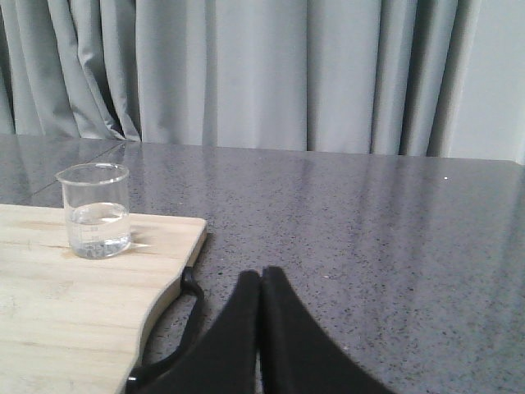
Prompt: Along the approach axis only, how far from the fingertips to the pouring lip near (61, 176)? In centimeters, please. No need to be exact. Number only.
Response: 18

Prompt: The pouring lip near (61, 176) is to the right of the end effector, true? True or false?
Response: False.

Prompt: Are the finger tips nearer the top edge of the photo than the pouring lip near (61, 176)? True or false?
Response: False.

